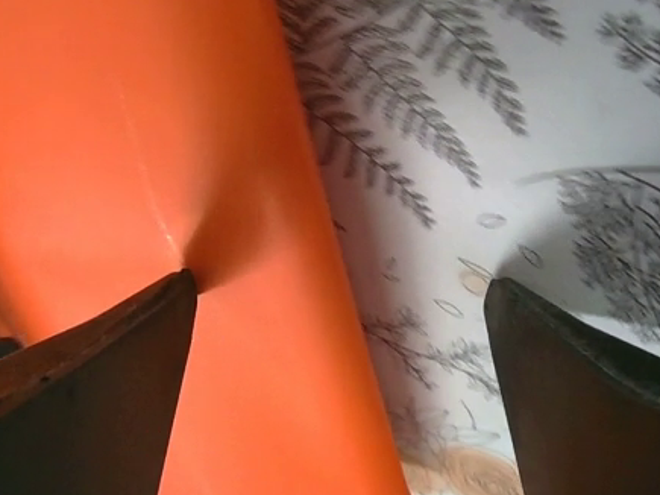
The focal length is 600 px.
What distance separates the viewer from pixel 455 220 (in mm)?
144

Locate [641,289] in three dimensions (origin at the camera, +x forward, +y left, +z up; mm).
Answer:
(126, -67, -9)

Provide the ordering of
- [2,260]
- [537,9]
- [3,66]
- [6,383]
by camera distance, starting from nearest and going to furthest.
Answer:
1. [6,383]
2. [537,9]
3. [3,66]
4. [2,260]

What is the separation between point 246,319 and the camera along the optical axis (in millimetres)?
167

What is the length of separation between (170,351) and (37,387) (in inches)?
2.05

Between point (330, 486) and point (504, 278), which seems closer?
point (504, 278)

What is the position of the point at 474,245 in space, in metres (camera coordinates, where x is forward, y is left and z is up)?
(0.145, -0.035, 0.001)

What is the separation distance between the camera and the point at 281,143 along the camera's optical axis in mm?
138

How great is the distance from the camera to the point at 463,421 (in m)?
0.194

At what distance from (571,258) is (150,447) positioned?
0.317 feet

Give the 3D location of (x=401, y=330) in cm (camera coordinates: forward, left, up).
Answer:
(18.2, -2.2, -2.5)

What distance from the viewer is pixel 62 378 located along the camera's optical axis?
8.5 cm

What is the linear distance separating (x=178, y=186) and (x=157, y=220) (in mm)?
15

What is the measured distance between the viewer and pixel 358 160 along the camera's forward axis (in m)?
0.149

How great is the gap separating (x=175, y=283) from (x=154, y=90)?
0.045 m

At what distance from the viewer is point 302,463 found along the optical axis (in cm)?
19.6

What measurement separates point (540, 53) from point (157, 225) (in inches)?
4.14

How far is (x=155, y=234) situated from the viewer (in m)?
0.163

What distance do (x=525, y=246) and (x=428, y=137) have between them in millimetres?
34

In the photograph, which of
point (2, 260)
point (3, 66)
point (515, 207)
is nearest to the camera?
point (515, 207)

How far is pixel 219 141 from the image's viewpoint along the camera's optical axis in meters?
0.139

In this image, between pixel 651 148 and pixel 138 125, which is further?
pixel 138 125

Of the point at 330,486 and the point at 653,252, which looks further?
the point at 330,486
